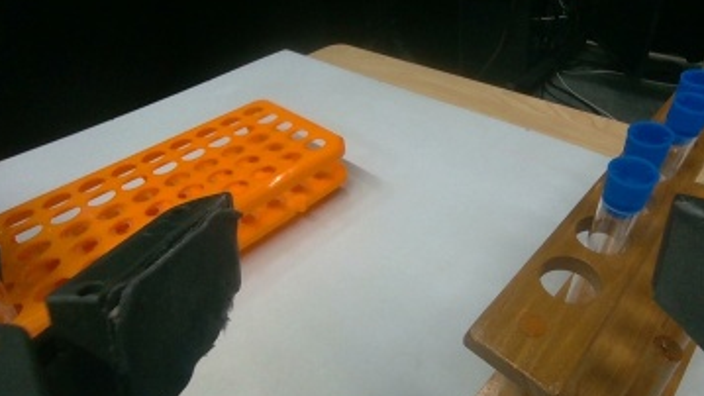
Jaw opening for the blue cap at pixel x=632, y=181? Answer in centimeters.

It measures about 1.5 cm.

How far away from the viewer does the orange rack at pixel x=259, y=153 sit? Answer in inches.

It's roughly 12.7 in from the lens.

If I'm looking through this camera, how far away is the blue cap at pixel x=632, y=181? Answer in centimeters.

About 15.3 cm.

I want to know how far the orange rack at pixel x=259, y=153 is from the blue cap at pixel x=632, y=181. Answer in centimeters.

My estimate is 25.5 cm.

